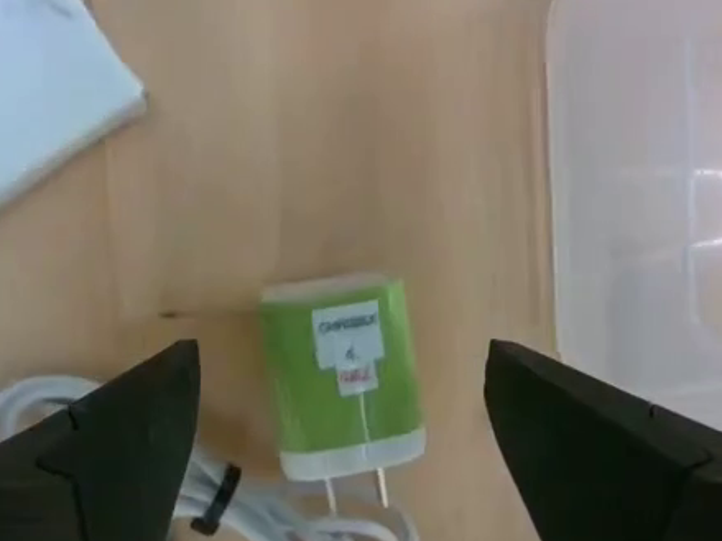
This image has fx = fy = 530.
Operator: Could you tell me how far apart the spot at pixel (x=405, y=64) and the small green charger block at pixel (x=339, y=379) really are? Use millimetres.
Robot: 80 millimetres
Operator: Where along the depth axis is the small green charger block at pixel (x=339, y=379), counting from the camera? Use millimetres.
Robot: 122 millimetres
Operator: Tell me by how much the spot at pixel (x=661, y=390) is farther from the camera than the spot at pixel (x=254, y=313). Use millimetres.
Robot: 26 millimetres
